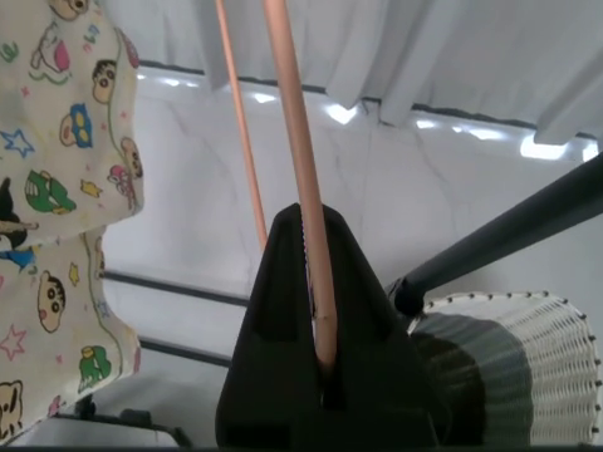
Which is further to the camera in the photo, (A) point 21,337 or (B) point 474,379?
(B) point 474,379

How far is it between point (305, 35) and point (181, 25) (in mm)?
362

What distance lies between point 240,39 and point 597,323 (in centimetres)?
126.4

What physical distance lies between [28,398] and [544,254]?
128.8 cm

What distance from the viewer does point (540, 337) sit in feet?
2.505

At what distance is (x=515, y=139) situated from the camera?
4.352ft

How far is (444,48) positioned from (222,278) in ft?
2.738

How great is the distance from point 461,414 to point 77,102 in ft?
3.160

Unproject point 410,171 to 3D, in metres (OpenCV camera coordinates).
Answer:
(0.327, -0.166, 1.260)

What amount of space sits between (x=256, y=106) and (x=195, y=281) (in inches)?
23.14

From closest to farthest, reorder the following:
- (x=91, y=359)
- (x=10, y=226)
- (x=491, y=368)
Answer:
1. (x=10, y=226)
2. (x=91, y=359)
3. (x=491, y=368)

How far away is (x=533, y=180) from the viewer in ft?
4.274

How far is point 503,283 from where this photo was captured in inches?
45.98

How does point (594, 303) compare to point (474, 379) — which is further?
point (594, 303)

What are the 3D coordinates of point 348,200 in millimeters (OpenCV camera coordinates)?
(135, -75, 1206)

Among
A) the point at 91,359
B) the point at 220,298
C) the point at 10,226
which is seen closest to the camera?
the point at 10,226

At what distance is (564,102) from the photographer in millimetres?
1192

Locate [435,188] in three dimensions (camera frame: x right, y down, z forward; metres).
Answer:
(0.399, -0.111, 1.252)

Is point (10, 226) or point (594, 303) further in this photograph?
point (594, 303)

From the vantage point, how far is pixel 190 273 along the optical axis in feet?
3.547

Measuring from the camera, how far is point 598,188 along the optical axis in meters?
0.165

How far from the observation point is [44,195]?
1.100 ft

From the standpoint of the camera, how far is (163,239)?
3.624 ft
